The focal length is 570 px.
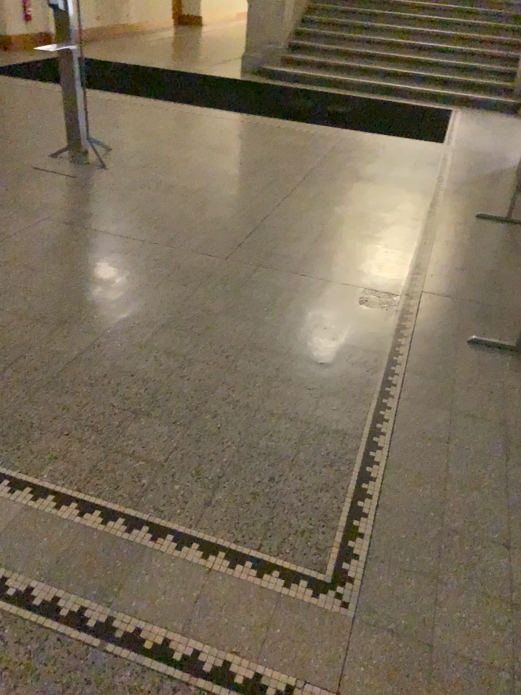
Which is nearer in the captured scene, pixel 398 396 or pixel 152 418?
pixel 152 418

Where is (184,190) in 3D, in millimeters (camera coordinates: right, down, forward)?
(-549, -1097, 4207)

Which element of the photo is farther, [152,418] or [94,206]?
[94,206]

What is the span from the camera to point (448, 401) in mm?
2320

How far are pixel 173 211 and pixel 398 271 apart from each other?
5.06ft

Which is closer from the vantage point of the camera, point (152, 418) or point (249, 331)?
point (152, 418)

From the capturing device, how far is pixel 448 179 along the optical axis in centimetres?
492

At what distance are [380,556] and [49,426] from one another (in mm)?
1195

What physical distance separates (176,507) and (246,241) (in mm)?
2085

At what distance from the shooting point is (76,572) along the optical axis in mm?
1557

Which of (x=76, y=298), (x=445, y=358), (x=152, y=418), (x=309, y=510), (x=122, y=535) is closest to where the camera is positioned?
(x=122, y=535)

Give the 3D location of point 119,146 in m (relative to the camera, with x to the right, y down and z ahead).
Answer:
(-1.21, -1.67, 4.98)

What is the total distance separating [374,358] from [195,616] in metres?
1.42

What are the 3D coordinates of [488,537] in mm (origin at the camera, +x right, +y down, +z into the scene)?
(697, 601, 1749)

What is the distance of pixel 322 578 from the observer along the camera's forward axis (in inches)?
62.4

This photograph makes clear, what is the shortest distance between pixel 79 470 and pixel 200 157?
12.0 feet

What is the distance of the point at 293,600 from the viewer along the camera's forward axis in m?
1.52

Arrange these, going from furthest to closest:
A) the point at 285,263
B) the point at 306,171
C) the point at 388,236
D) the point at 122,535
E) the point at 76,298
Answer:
the point at 306,171
the point at 388,236
the point at 285,263
the point at 76,298
the point at 122,535

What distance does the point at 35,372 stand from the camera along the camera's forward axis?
228cm

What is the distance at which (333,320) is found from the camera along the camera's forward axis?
110 inches

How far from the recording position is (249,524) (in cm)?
173

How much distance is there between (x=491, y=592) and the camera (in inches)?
62.8

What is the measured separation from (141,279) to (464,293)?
175cm
